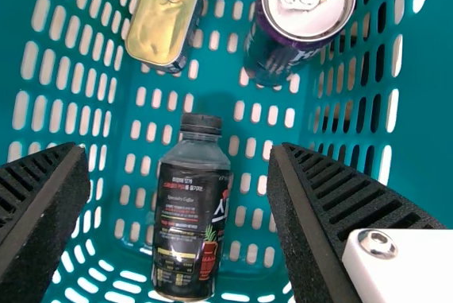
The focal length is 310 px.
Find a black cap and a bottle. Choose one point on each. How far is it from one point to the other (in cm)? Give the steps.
Black cap: pixel (209, 124), depth ~ 27.9 cm
Bottle: pixel (194, 179), depth ~ 26.2 cm
Offset in the image plane ~ 4.8 cm
Depth offset = 27.9 - 26.2 = 1.7 cm
Straight-line distance = sqrt(offset in the image plane**2 + depth offset**2) = sqrt(4.8**2 + 1.7**2) = 5.1 cm
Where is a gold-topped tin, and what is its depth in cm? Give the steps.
Location: (159, 40)
Opposite edges: (137, 6), (196, 24)
Size in the image = sqrt((196 - 137)**2 + (24 - 6)**2) = 62 px
Real size ~ 6.0 cm
Distance = focal length * real size / size in the image = 310 * 6.0 / 62 = 30.0 cm
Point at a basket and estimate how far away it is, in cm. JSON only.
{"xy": [41, 76], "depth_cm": 21.7}
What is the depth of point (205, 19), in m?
0.340
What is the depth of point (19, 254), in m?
0.069
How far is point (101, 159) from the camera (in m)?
0.312
